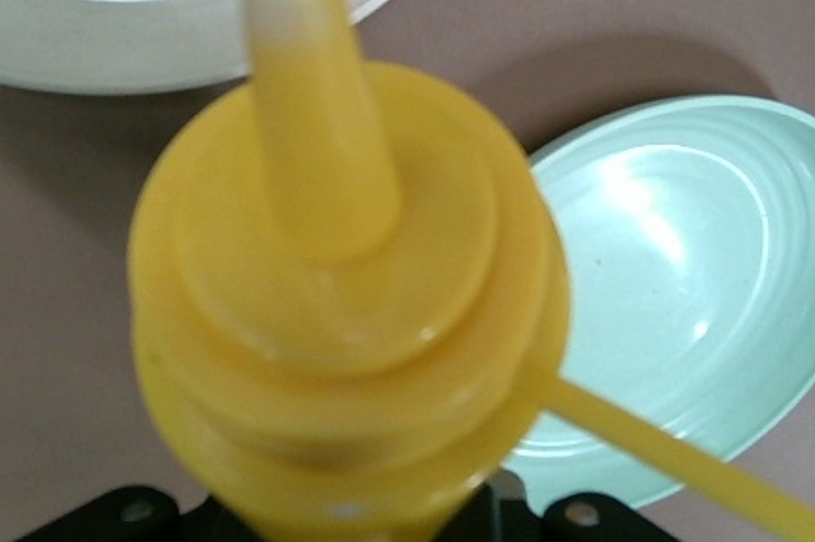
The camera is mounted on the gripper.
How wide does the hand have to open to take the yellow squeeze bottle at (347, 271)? 66 millimetres.
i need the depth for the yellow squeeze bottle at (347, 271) 98 millimetres.
